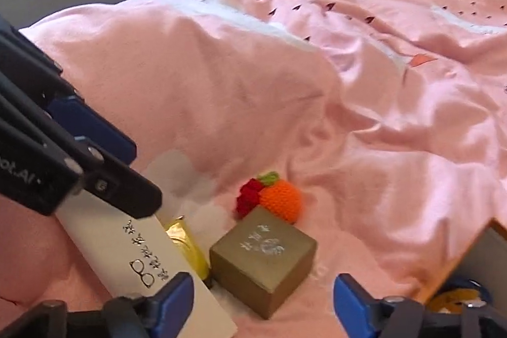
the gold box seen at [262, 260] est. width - 6 centimeters
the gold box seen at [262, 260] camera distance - 26 centimeters
